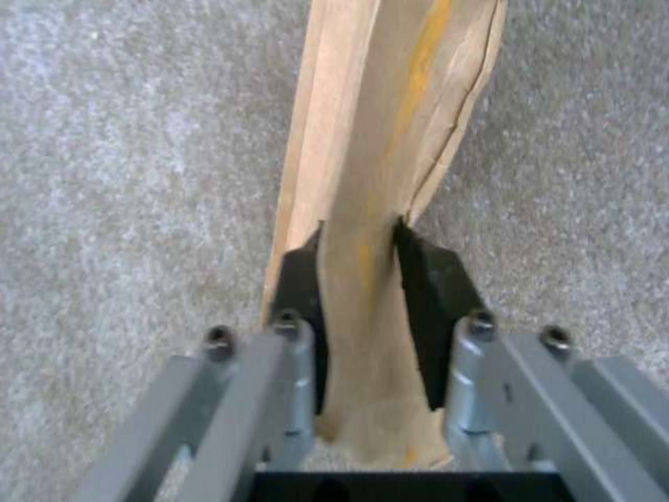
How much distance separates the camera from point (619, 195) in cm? 16.4 centimetres.
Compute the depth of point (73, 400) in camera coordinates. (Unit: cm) 24.8 centimetres.
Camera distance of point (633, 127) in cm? 16.2 centimetres.
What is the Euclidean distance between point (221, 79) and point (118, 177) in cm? 9.2 centimetres.
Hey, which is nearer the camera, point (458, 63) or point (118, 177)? Point (458, 63).
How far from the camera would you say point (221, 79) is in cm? 21.5 centimetres.
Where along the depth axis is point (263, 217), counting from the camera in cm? 21.0 centimetres.
